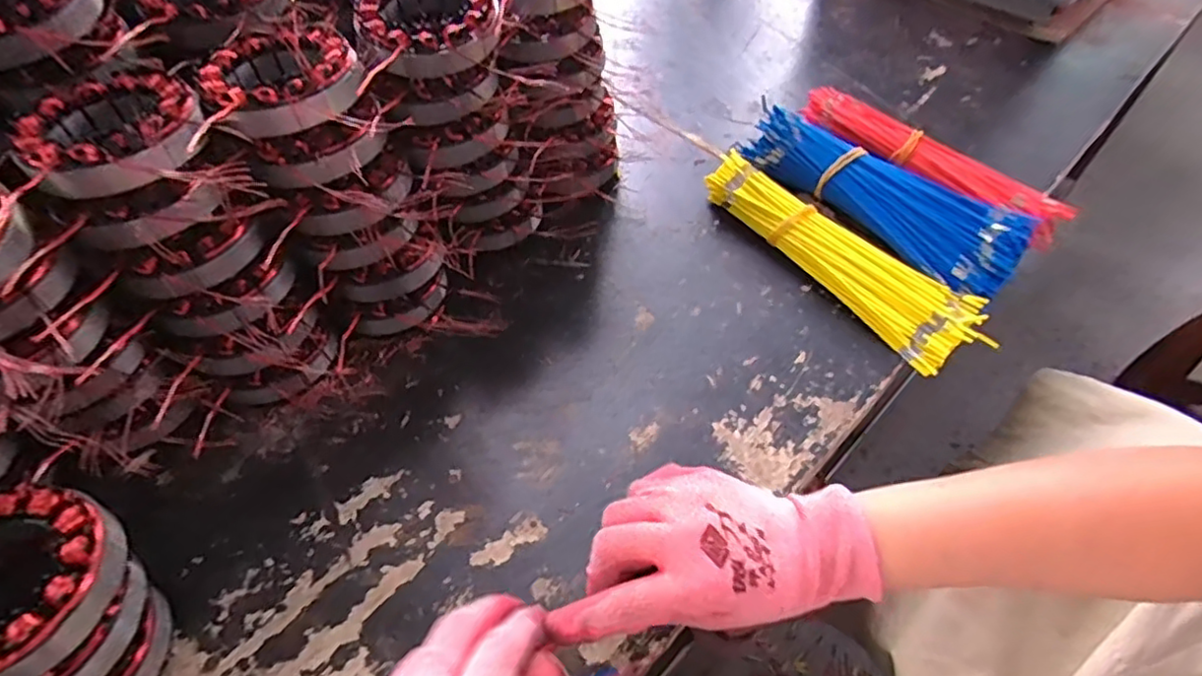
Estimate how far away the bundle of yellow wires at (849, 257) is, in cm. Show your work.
Opposite edges: (705, 177), (995, 347)
True span ≈ 27.0 cm
Span in pixels = √((995 - 705)² + (347 - 177)²) = 336 px
Focal length ≈ 640 px
Depth = focal length · true span / span in pixels = 640 · 27.0 / 336 = 51.4 cm
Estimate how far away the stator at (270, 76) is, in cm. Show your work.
Opposite edges: (202, 100), (360, 61)
True span ≈ 9.4 cm
Span in pixels = √((360 - 202)² + (100 - 61)²) = 163 px
Depth = focal length · true span / span in pixels = 640 · 9.4 / 163 = 36.9 cm
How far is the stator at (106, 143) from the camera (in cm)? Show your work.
Opposite edges: (11, 156), (200, 106)
True span ≈ 10.4 cm
Span in pixels = √((200 - 11)² + (156 - 106)²) = 196 px
Depth = focal length · true span / span in pixels = 640 · 10.4 / 196 = 34.0 cm
